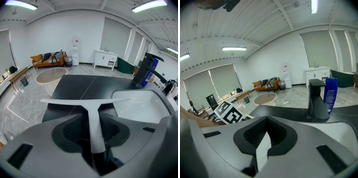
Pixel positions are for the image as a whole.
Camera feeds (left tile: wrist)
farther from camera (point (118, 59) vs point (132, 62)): point (132, 62)
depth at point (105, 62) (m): 2.13
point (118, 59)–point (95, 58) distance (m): 1.17
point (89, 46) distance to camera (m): 2.03
